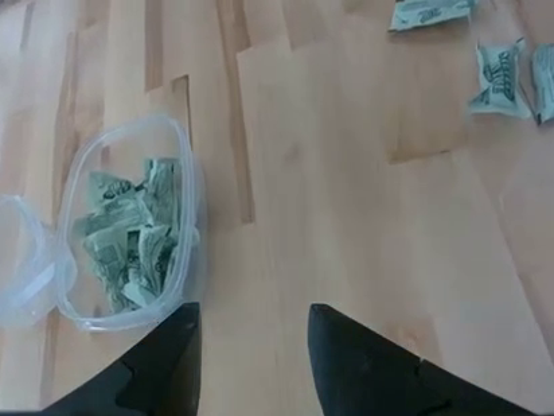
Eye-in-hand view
1. To back away from the container at (148, 139), should the gripper move toward the left or right side of the image?
right
2. To move the pale green Stevia packet at (500, 100) toward the frame edge it is already nearest, should the wrist yaw left or right?
left
3. Which way should the camera pan to push the container at (148, 139) out of the frame as quickly as possible: right or left?
right
